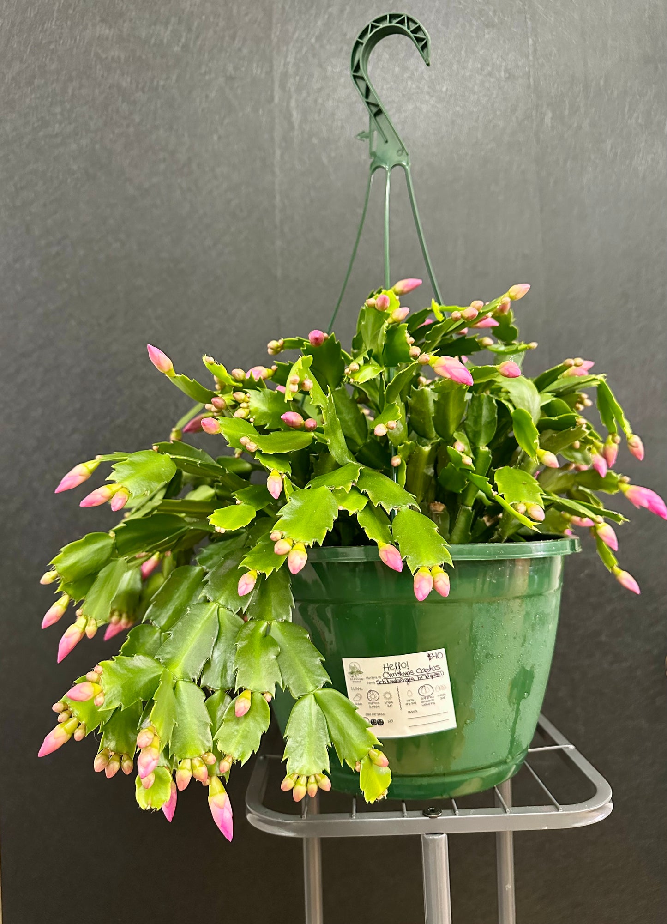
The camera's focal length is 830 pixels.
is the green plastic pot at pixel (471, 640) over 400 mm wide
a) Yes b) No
b
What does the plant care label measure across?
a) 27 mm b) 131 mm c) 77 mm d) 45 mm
c
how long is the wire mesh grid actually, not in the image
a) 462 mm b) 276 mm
b
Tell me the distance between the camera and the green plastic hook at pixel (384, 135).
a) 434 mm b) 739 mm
b
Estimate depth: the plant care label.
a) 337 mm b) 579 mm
b
